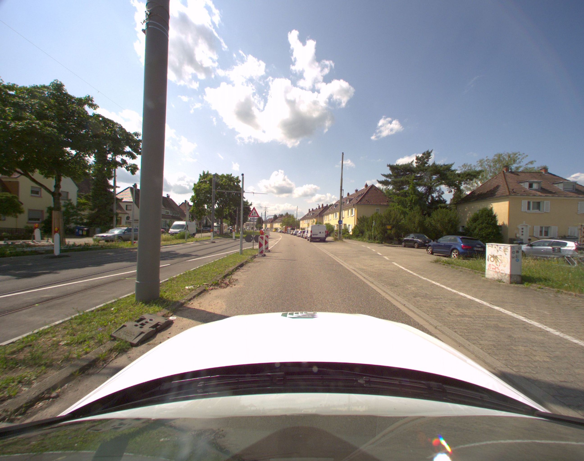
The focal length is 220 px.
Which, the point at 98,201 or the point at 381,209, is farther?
the point at 381,209

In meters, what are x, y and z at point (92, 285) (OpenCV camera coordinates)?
(-5.71, 1.58, 6.13)

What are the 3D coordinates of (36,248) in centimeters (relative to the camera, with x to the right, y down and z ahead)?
(-1329, 98, 1118)

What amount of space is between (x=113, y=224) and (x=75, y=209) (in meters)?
4.70

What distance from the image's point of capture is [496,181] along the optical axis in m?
29.6

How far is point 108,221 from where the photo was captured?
27.5 m

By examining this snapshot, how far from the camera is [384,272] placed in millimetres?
7861

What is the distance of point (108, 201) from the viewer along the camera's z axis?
27.2 metres

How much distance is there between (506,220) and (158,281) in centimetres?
3566

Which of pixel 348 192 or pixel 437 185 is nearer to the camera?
pixel 437 185

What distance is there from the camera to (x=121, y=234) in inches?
757

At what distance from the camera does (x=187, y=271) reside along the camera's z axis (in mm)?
7524

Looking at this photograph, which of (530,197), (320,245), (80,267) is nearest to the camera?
(80,267)

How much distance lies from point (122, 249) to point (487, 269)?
19.4m

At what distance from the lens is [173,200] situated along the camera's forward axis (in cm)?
6406

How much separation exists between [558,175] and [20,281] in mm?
49667

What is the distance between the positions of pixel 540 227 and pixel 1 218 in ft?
184

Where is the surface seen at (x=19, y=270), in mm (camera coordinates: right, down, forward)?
(-9825, 1464, 7757)

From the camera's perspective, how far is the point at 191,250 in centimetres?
1627

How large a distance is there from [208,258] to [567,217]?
39.9 meters

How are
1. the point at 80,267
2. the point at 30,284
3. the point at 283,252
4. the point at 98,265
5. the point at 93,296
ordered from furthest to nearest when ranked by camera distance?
the point at 283,252
the point at 98,265
the point at 80,267
the point at 30,284
the point at 93,296

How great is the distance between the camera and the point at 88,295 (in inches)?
205
